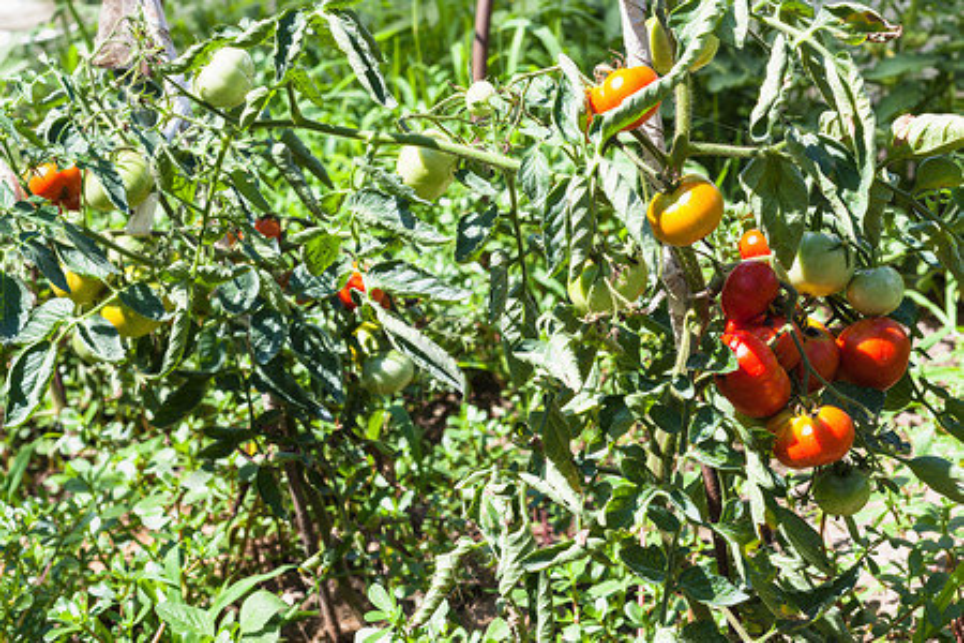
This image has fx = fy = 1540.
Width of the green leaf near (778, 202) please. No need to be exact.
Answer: 4 cm
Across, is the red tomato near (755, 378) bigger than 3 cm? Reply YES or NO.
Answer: YES
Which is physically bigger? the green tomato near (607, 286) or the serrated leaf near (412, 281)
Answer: the serrated leaf
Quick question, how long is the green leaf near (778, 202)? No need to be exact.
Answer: 8 cm
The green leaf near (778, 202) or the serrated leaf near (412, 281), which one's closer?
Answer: the green leaf
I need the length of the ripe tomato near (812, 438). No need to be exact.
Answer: 6 cm
